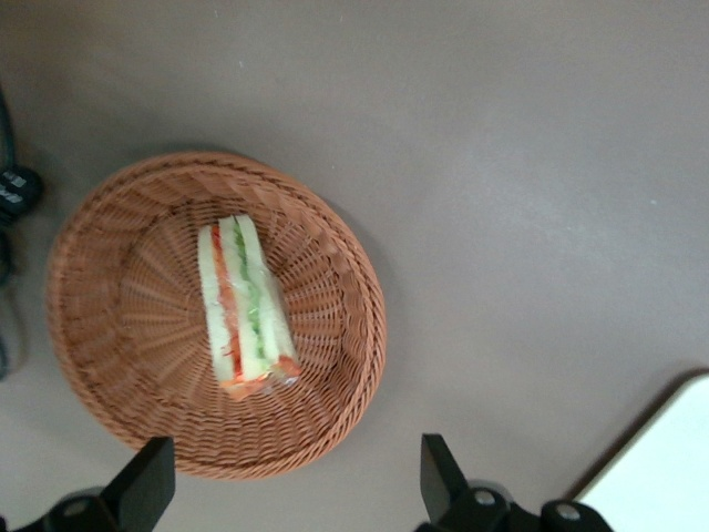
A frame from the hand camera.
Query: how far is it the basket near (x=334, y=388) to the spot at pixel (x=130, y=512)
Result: About 0.287 m
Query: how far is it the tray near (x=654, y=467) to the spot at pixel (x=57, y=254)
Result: About 0.581 m
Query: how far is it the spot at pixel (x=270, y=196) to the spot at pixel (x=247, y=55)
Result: About 0.122 m
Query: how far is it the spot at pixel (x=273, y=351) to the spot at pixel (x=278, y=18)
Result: About 0.267 m
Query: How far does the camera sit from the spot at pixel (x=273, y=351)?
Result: About 0.292 m
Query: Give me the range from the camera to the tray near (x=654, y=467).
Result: About 0.421 m
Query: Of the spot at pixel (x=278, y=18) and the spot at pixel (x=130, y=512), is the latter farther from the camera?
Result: No
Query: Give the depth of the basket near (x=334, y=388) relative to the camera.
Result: About 0.395 m
